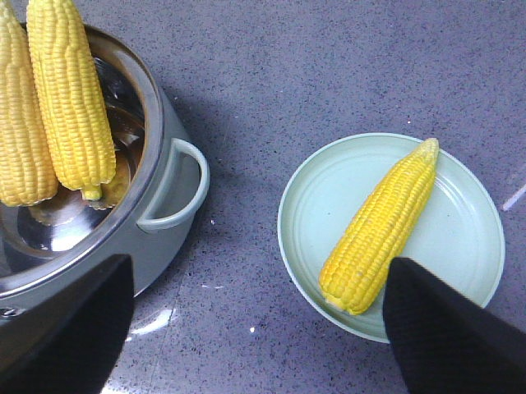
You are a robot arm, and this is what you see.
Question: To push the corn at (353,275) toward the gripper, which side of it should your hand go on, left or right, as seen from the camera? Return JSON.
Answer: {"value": "right"}

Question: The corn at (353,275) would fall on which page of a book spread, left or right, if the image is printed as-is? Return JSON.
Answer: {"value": "right"}

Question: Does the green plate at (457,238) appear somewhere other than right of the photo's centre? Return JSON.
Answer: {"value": "no"}

